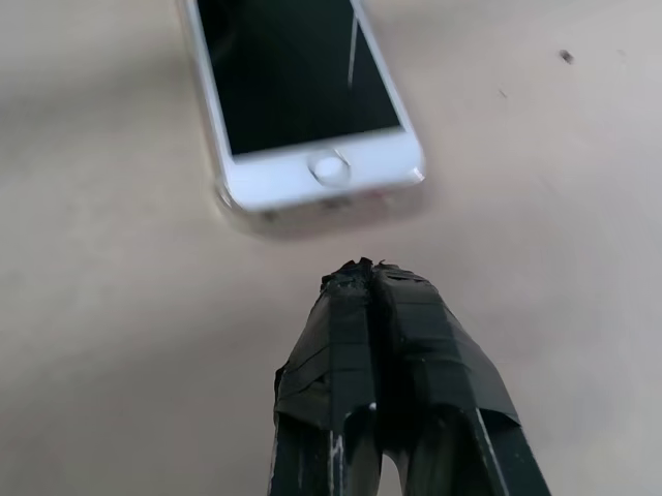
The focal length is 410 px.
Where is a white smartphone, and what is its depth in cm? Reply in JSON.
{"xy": [311, 126], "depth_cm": 12.5}
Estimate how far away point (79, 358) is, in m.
0.103
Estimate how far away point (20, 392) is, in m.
0.098
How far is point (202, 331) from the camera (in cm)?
10.8
